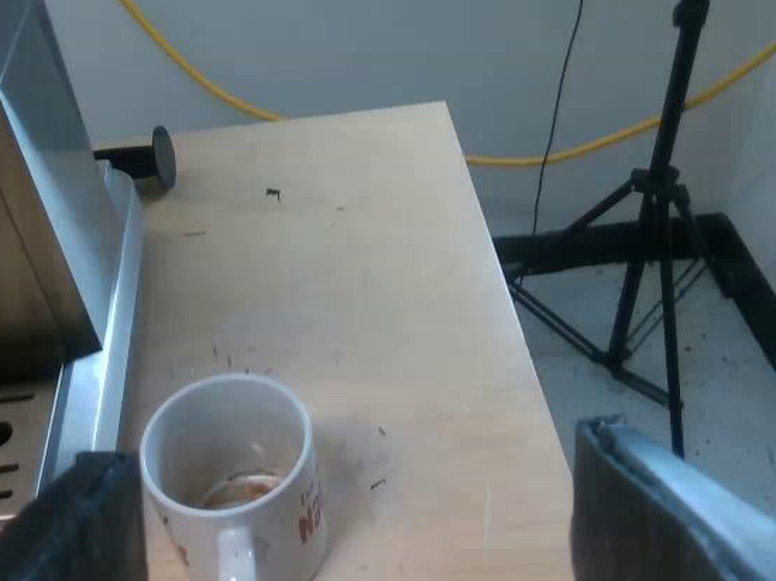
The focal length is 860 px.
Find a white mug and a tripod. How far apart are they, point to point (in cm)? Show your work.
White mug: pixel (232, 437), depth ≈ 46.0 cm
Tripod: pixel (655, 182), depth ≈ 116.4 cm
Gap in the image plane ≈ 53.7 cm
Depth gap = 116.4 − 46.0 = 70.4 cm
Straight-line distance = √(gap in the image plane² + depth gap²) = √(53.7² + 70.4²) = 88.5 cm
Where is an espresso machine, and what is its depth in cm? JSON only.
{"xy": [9, 231], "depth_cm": 44.5}
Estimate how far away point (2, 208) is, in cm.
43.6
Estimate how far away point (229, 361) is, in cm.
57.4
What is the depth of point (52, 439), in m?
0.465
